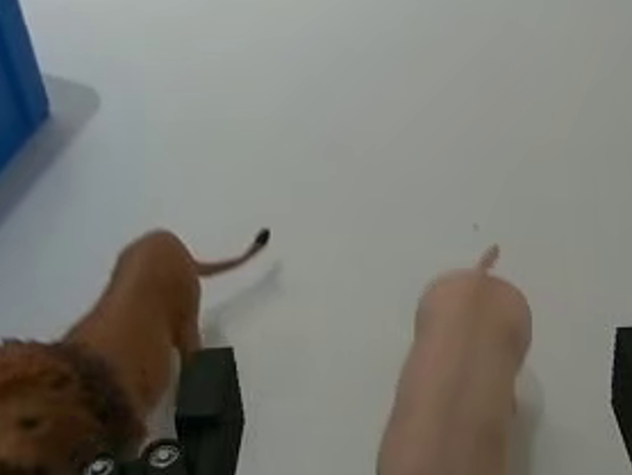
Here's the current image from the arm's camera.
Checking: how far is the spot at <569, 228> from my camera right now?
304 millimeters.
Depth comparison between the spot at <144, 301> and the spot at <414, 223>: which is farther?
The spot at <414, 223>.
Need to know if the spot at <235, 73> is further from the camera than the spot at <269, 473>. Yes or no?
Yes.
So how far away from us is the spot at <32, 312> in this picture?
295 millimeters.
